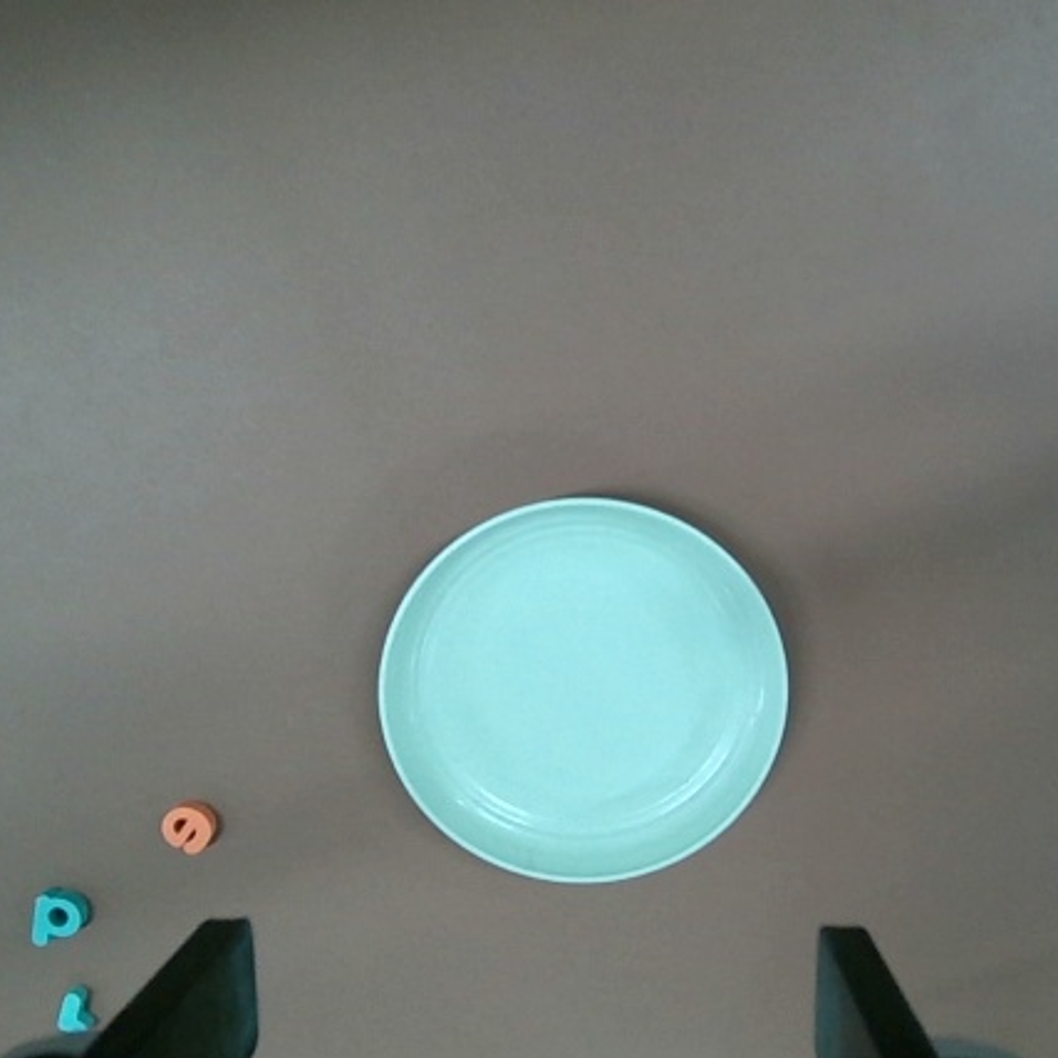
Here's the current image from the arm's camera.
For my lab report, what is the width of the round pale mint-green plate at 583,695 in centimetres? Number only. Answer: 19.7
